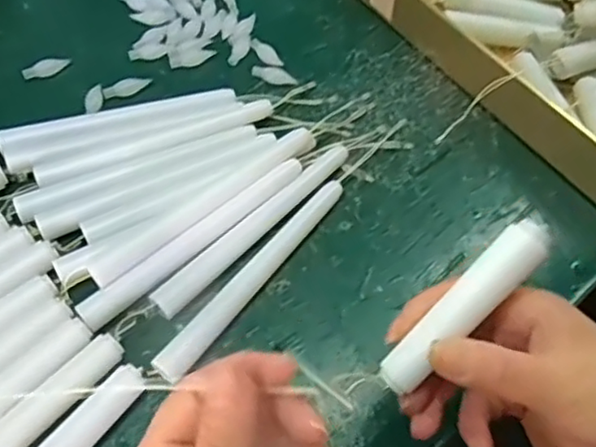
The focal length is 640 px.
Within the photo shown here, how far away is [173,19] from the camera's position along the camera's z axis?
461 mm

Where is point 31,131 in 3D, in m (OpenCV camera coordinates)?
(-0.167, -0.058, 0.400)

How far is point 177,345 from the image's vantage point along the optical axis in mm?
329

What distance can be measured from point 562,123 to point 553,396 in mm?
188

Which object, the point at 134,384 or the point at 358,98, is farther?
the point at 358,98

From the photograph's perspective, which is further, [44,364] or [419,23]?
[419,23]

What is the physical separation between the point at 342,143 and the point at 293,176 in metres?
0.045

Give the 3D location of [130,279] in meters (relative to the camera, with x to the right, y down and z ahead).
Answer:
(-0.091, 0.030, 0.345)

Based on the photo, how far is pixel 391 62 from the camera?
451mm

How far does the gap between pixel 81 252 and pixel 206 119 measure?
0.119m

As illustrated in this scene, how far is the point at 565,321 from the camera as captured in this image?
0.904ft

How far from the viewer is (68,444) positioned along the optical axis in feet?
0.993

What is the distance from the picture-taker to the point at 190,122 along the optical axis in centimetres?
40.8

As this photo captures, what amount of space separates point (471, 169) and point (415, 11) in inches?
4.55

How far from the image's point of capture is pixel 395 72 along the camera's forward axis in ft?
1.466

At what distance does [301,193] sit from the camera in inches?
15.05

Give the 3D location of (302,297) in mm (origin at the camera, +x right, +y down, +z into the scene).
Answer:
(3, 42, 358)

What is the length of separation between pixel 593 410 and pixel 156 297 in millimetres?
216

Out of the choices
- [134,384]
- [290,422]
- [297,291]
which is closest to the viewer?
[290,422]

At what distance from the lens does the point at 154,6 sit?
0.467 metres

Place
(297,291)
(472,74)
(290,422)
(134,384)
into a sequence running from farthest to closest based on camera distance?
1. (472,74)
2. (297,291)
3. (134,384)
4. (290,422)

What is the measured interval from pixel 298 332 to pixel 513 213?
154 millimetres

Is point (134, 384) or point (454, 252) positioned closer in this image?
point (134, 384)
